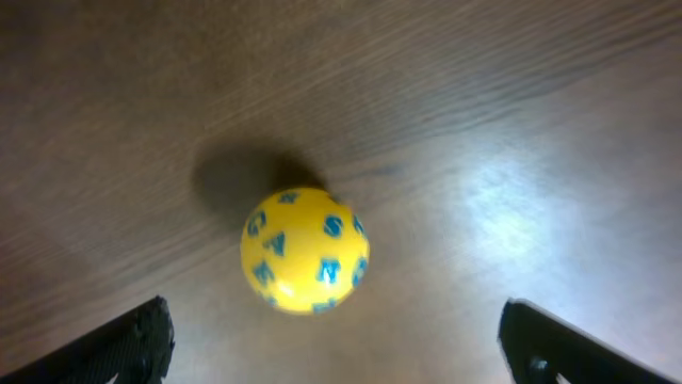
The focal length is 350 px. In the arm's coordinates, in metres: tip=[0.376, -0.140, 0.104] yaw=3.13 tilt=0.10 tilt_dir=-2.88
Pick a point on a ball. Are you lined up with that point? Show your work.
Ball: at (304, 238)
Spot straight below the gripper: (324, 207)
Error right in the picture ≈ -0.009 m
Error up in the picture ≈ -0.009 m
Picture right, in the arm's axes = (cos(yaw), sin(yaw)) = (cos(3.13), sin(3.13)) = (-1.000, 0.012)
Picture up, in the arm's axes = (-sin(yaw), cos(yaw)) = (-0.012, -1.000)
Move = error right · picture right + error up · picture up = -0.009 · (-1.000, 0.012) + (-0.009) · (-0.012, -1.000) = (0.009, 0.009) m
New position = tip + move = (0.376, -0.140) + (0.009, 0.009) = (0.385, -0.131) m
Distance to move = √(0.009² + 0.009²) = 0.013 m
Lined up (within 0.02 m)? 0.013 < 0.02, so yes
